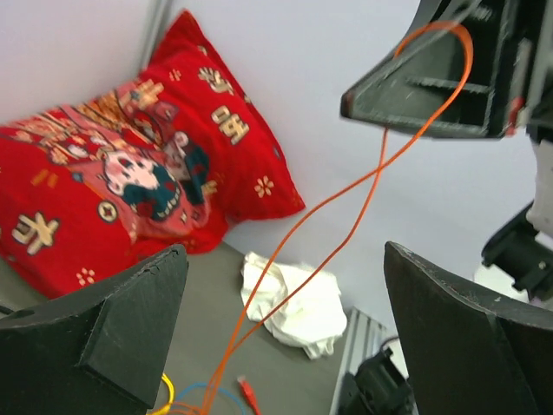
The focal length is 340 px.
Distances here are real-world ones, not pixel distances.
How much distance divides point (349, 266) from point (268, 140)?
1.159 ft

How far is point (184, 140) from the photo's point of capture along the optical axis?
67.3cm

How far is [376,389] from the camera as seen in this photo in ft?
1.51

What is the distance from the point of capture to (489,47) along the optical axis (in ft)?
0.59

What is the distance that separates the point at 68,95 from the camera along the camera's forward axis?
27.01 inches

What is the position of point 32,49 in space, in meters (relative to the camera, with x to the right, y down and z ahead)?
(-0.418, -0.272, 0.581)

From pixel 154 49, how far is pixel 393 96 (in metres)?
0.78

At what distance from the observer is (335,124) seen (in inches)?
28.89

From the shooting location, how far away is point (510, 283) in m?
0.44

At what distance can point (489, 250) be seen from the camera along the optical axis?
46.5 centimetres

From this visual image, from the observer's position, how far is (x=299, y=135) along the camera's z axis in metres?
0.77

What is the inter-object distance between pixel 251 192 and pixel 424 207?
37.3cm

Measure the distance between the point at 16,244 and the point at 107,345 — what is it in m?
0.52

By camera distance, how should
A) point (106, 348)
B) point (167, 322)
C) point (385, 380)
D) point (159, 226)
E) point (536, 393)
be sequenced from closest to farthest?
point (536, 393) → point (106, 348) → point (167, 322) → point (385, 380) → point (159, 226)

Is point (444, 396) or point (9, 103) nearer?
point (444, 396)

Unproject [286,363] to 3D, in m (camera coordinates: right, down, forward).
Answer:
(0.017, 0.272, 0.589)

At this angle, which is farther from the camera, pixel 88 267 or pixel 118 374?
pixel 88 267
